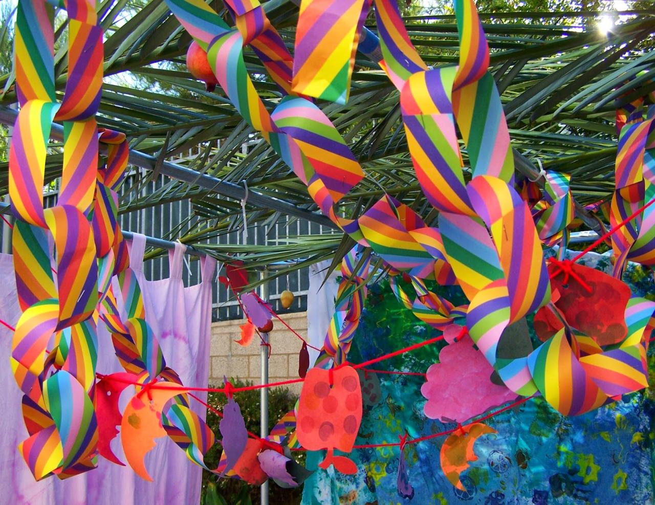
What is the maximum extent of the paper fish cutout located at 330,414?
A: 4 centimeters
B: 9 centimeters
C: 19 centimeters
C
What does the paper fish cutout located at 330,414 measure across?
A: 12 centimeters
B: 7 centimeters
A
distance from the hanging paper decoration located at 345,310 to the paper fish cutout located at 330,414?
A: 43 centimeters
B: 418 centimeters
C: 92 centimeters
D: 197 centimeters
C
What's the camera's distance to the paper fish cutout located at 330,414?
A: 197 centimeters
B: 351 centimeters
A
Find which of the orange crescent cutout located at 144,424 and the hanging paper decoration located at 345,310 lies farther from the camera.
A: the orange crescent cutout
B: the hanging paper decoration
B
